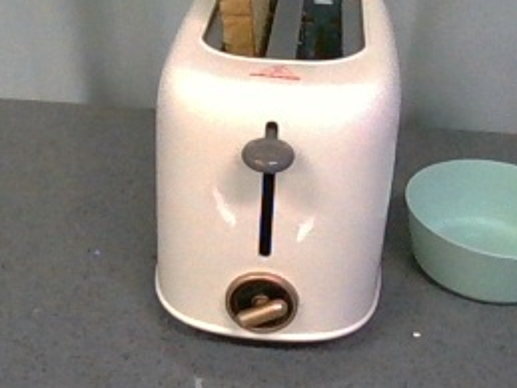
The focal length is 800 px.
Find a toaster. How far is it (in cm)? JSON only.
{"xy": [274, 143], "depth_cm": 36.5}
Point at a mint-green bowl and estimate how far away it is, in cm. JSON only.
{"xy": [500, 229], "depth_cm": 57.4}
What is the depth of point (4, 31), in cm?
71.8
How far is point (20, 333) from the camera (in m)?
0.471
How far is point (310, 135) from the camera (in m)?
0.377
